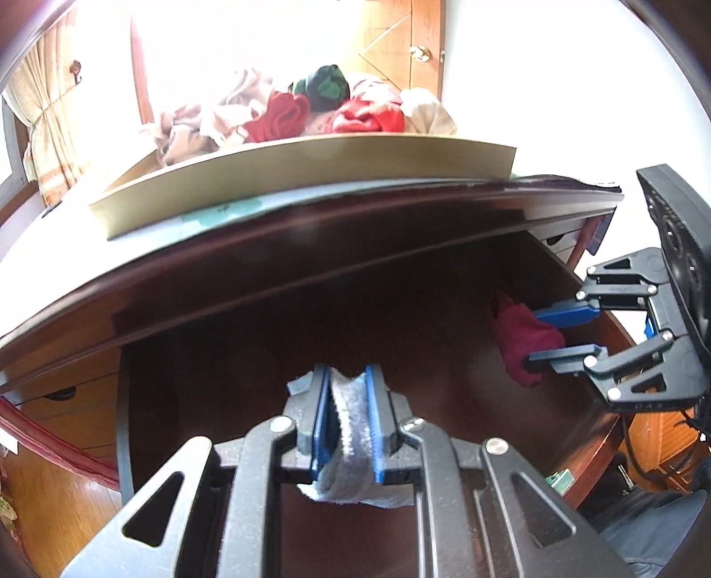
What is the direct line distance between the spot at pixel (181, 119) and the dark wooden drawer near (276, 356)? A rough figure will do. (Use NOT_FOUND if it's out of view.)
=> Approximately 259mm.
